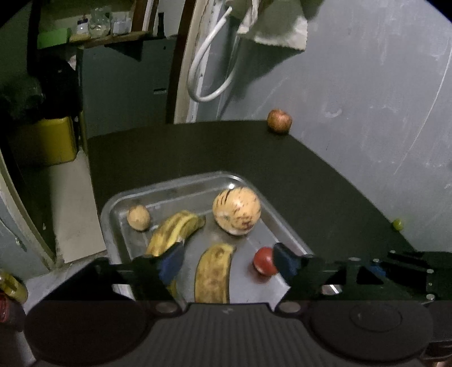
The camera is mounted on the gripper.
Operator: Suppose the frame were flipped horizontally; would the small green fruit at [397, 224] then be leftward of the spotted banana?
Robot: yes
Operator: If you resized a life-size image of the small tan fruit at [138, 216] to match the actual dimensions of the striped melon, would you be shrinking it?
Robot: no
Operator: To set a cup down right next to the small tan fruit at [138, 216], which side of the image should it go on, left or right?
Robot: left
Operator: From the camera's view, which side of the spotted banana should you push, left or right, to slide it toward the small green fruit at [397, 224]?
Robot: left
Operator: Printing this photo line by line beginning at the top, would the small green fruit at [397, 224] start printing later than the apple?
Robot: yes
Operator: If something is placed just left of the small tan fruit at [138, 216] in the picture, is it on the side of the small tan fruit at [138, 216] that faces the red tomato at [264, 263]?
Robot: no
